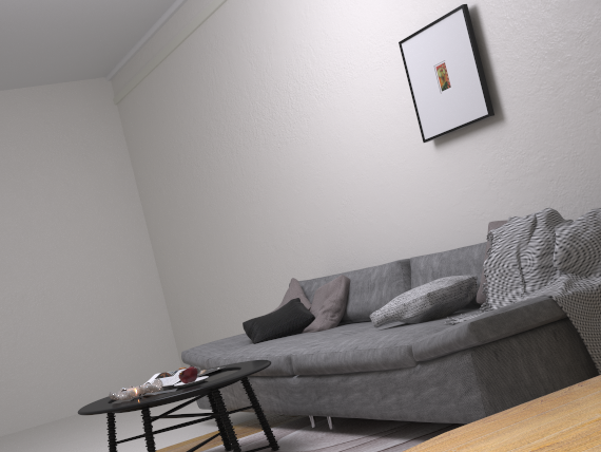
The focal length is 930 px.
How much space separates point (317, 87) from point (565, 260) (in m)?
2.75

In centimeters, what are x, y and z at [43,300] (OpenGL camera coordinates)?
(-247, -72, -889)

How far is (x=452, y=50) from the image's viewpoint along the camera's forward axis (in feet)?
16.0

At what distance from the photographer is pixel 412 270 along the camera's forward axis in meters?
5.11

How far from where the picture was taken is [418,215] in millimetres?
5512

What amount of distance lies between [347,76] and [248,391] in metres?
2.29

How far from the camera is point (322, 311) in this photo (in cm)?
556

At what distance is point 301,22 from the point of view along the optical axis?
6218mm

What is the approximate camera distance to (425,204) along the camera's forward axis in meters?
5.43

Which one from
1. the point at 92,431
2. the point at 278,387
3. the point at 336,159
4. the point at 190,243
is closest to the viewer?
the point at 278,387

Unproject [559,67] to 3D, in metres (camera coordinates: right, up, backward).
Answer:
(1.19, 0.73, -4.38)

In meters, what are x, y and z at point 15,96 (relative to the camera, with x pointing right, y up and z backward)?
(-2.78, 1.26, -9.08)

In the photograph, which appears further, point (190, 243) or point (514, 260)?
point (190, 243)

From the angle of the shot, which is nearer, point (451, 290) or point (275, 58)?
point (451, 290)

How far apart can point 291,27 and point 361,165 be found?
3.67 feet

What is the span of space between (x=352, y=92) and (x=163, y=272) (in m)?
4.08

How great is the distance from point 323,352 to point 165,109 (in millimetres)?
4569

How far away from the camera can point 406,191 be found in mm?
5567

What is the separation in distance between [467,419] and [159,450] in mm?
2419

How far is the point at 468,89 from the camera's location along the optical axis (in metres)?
4.84

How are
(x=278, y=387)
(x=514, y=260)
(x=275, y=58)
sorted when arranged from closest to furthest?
(x=514, y=260) < (x=278, y=387) < (x=275, y=58)

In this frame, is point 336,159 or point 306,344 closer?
point 306,344

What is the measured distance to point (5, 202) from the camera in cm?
887
